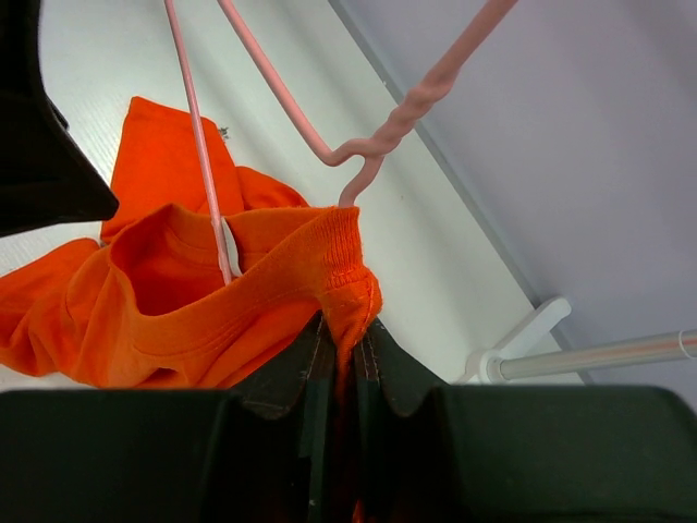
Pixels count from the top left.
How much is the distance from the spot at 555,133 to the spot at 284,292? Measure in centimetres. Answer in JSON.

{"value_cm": 50.0}

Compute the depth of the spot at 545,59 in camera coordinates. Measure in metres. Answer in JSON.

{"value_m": 0.486}

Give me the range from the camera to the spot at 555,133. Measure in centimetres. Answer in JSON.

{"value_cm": 52.2}

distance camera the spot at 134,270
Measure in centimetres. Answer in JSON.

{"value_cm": 25.3}

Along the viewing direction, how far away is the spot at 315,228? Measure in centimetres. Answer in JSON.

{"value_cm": 11.7}

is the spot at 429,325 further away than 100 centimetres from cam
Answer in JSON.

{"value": false}

